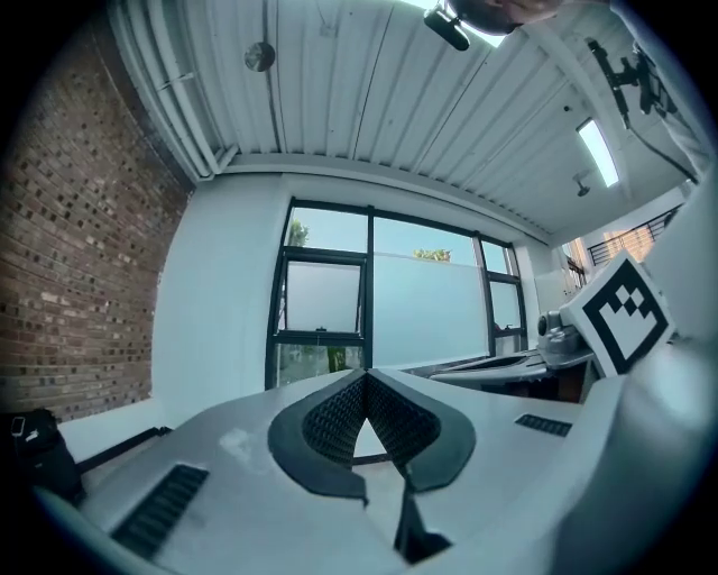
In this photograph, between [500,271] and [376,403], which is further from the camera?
[500,271]

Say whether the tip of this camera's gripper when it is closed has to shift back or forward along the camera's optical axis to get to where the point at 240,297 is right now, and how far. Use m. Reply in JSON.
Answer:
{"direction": "forward", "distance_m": 1.059}

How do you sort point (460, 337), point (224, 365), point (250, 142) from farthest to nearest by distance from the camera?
point (460, 337) > point (250, 142) > point (224, 365)

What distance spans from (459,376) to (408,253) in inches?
77.90

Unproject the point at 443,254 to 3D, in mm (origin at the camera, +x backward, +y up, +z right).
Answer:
(-2101, 409, 1077)

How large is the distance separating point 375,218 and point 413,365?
1.734 metres

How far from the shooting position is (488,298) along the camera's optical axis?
1.991m

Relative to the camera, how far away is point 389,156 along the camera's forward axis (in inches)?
60.63

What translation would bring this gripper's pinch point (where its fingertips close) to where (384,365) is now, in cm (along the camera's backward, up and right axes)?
(-146.0, -73.9, 20.8)

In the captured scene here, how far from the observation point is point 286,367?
147.7cm

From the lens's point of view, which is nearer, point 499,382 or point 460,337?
point 499,382

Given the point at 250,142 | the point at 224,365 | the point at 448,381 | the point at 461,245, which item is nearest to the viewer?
the point at 448,381

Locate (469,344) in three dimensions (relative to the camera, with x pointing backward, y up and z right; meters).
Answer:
(-1.842, -0.735, 1.331)

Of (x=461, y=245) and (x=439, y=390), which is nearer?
(x=439, y=390)

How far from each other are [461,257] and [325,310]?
6.379 ft

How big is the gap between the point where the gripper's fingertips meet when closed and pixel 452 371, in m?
0.073

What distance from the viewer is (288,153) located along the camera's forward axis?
1.451 meters

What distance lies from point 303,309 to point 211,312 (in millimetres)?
903

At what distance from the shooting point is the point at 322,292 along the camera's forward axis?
71.16 inches

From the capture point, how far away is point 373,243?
5.913 feet

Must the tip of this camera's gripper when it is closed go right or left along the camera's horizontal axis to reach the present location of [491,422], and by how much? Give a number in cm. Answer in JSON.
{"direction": "right", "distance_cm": 4.0}

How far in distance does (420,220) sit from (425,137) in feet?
3.336

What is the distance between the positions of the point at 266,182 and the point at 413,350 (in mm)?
2341

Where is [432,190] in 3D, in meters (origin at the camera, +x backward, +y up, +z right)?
(-1.732, 1.100, 0.811)

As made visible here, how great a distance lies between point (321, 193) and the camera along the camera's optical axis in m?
1.747

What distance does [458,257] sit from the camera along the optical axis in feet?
7.070

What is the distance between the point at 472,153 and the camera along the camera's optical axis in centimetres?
132.9
